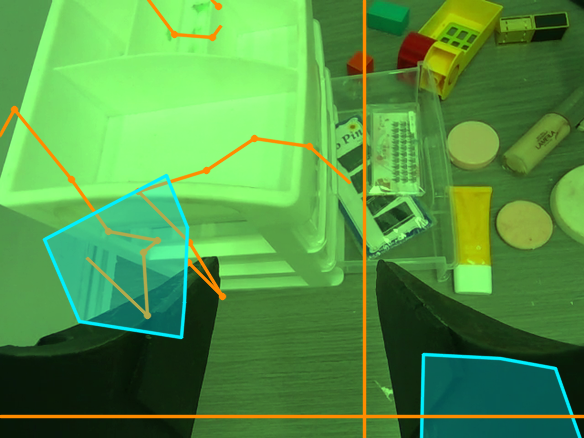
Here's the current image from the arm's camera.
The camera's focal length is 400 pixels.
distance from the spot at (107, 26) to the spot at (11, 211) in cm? My estimate is 28.4 centimeters.
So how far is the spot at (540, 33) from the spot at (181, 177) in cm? About 46.1 centimeters apart.
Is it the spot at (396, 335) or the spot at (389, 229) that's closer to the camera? It looks like the spot at (396, 335) is nearer.
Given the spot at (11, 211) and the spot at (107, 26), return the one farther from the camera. Looks like the spot at (11, 211).
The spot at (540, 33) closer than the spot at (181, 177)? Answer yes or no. no
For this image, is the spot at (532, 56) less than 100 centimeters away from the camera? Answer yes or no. yes
